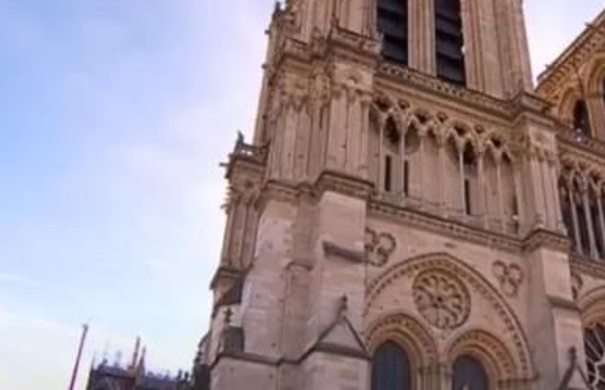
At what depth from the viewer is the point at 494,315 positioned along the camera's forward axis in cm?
1929

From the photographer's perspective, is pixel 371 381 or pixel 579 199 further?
pixel 579 199

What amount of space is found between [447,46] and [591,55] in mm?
10930

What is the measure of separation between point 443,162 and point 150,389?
30080 mm

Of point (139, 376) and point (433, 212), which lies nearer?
point (433, 212)

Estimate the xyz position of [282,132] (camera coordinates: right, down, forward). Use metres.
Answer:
(-0.54, -1.74, 20.06)

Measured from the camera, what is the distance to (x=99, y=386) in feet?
145

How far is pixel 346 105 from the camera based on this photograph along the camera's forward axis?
66.0 feet

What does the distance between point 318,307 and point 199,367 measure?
19.5ft

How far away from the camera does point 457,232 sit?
65.3 ft

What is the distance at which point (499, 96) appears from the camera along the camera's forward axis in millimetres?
24531

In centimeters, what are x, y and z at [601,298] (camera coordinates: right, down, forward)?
(927, 321, 2140)

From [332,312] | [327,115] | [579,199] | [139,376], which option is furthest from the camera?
[139,376]

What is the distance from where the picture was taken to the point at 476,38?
85.9ft

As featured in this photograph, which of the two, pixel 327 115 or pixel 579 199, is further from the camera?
pixel 579 199

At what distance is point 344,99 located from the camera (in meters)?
20.2

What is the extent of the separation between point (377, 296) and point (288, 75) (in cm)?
723

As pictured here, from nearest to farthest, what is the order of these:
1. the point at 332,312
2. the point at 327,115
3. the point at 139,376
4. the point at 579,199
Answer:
the point at 332,312 < the point at 327,115 < the point at 579,199 < the point at 139,376

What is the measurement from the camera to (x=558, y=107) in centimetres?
3481

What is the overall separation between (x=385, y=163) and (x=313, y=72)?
11.3 feet

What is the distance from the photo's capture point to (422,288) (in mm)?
18932

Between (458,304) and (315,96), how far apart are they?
7.19m

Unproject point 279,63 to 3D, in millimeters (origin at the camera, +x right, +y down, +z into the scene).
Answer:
(-680, -3951, 21664)
